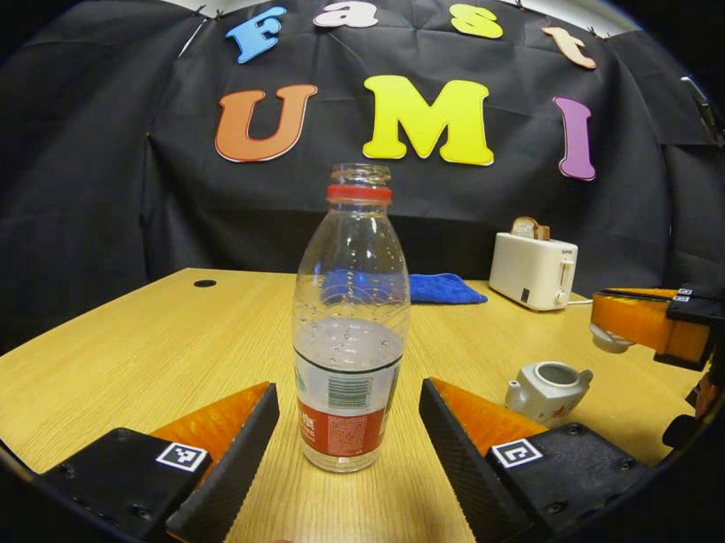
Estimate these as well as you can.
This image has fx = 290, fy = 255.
From where the picture was taken, the spot at pixel <462, 283> is about 57 centimetres away.
The distance separating the spot at pixel <227, 411> and the spot at pixel <467, 330> is roughly 37 centimetres.
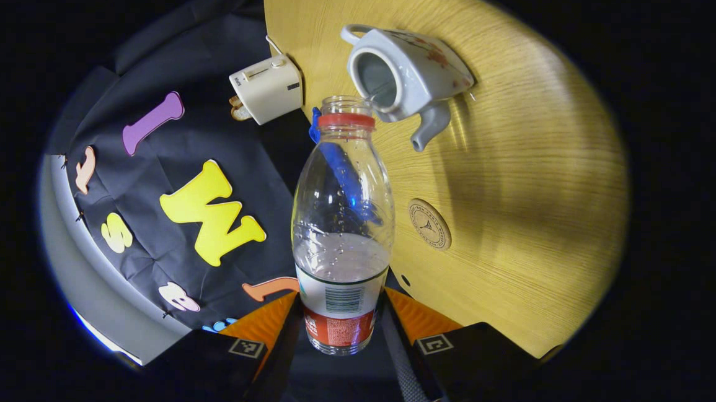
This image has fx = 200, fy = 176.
From where the picture was taken, the spot at pixel <495, 264> is about 19 centimetres away.
The distance separating the spot at pixel <495, 264> and the spot at pixel <393, 144> is roughly 23 centimetres.
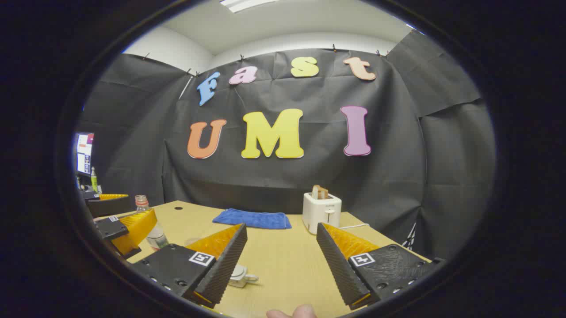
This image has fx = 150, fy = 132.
From where the picture was taken, the spot at pixel <366, 122> is about 62 centimetres away.
The distance separating the spot at pixel <309, 131> and the spot at pixel <301, 172> is roughly 24 centimetres.
